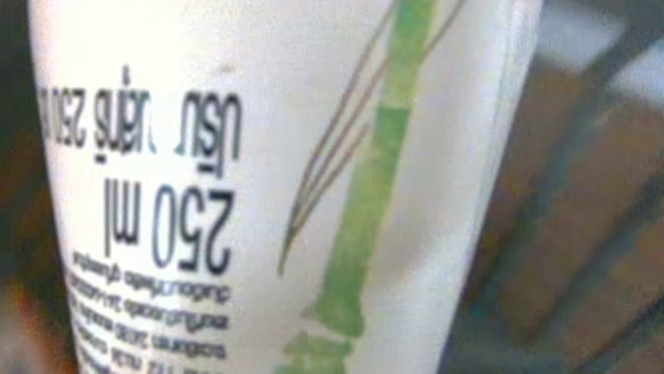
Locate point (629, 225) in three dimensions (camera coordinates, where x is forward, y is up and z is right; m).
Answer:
(0.290, -0.017, 0.124)

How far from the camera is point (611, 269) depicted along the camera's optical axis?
312 millimetres

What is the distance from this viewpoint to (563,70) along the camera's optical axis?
257 mm

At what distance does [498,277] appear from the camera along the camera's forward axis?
1.205ft

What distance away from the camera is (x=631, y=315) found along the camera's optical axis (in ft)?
1.055

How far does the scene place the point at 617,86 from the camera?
0.249 m

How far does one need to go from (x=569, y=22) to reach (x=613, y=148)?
0.057 metres

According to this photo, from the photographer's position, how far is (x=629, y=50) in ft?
0.776

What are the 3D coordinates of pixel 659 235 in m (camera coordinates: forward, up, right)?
(0.283, -0.020, 0.133)

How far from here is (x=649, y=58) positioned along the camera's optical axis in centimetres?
23.5

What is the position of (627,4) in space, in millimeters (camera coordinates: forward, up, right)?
(227, 60, 96)

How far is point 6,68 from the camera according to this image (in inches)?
7.98

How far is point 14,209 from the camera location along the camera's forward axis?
0.225 metres
